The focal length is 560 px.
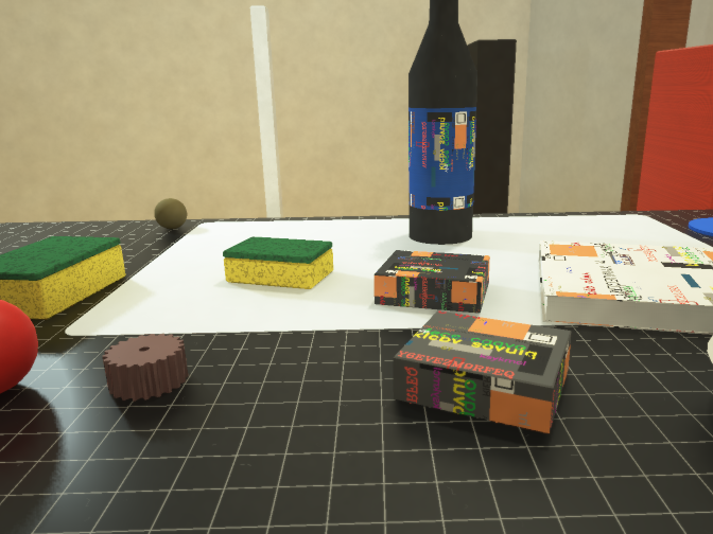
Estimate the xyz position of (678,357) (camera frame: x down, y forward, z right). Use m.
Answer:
(0.060, 0.359, 0.212)

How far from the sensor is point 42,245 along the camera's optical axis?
20.86 inches

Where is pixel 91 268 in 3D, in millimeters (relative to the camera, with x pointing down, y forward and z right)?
(1, 510, -232)

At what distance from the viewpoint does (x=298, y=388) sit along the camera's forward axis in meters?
0.342

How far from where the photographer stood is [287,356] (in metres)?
0.383

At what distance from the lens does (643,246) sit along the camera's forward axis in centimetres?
52.9

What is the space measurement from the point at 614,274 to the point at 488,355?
0.201 meters

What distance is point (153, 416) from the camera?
0.319 m

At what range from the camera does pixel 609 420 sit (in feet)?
0.969

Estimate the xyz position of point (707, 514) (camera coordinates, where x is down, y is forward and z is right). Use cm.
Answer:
(10.4, 22.7, 14.7)

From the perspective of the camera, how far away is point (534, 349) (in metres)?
0.318

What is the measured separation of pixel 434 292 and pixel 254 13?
160.8 cm

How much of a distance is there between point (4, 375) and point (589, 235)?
58.5 cm

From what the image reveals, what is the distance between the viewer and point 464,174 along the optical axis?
0.619 m

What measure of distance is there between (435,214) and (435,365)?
13.61 inches

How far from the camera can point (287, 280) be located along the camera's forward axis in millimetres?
510
